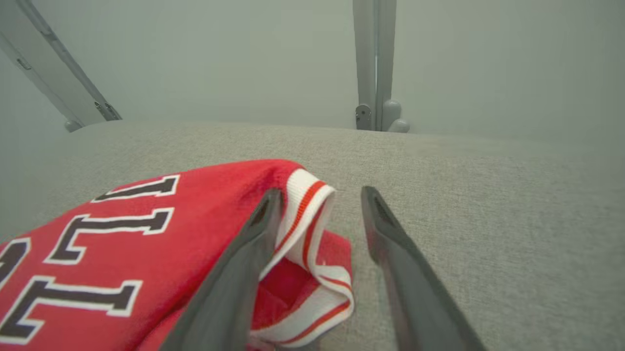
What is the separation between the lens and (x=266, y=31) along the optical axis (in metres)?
0.498

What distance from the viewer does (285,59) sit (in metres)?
0.526

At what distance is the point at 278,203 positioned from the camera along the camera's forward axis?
3.92 inches

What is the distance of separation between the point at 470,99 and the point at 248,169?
0.500 metres

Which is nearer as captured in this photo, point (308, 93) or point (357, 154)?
point (357, 154)

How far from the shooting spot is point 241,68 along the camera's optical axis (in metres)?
0.579

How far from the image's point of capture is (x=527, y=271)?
132 millimetres

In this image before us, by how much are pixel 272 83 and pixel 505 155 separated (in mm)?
500

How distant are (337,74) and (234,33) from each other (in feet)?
0.807

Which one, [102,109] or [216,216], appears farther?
[102,109]

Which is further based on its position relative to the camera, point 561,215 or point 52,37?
point 52,37

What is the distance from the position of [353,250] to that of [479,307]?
0.238 ft

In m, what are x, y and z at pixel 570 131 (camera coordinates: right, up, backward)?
(0.479, 0.082, -0.428)

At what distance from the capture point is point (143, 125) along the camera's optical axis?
395 mm

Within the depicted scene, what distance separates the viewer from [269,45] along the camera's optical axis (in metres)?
0.515

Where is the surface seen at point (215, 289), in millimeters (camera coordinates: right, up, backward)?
(-26, -31, -64)

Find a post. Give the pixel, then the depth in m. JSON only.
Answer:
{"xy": [373, 63], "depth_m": 0.473}

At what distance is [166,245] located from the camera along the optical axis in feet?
0.338
